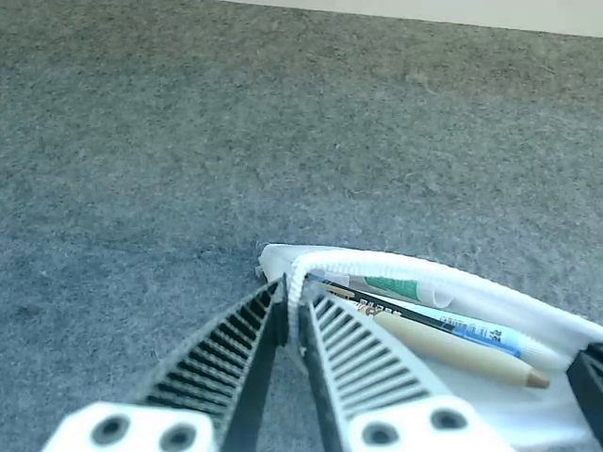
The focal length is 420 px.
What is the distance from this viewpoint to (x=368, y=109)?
0.397m

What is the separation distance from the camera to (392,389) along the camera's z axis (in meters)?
0.085

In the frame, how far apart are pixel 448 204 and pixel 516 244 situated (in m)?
0.060

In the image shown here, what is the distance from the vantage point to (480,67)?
1.406 ft

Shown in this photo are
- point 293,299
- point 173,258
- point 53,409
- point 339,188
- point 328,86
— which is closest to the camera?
point 293,299

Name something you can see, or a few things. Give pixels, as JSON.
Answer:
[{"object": "pouch", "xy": [471, 283]}]

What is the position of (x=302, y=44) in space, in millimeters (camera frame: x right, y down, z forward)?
(2, -184, 433)

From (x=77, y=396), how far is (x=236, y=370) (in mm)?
234

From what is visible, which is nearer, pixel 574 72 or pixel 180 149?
pixel 180 149

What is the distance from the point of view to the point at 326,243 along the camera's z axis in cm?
33.1

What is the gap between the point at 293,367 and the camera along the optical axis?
28.7cm

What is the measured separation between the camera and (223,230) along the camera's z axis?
33.3 centimetres

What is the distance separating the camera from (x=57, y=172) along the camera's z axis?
1.153 feet

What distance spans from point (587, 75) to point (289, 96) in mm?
303

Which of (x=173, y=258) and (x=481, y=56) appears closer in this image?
(x=173, y=258)

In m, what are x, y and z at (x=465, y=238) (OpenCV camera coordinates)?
(0.130, 0.010, 0.338)

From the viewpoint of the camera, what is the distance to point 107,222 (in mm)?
332

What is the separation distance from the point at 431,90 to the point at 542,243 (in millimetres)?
174
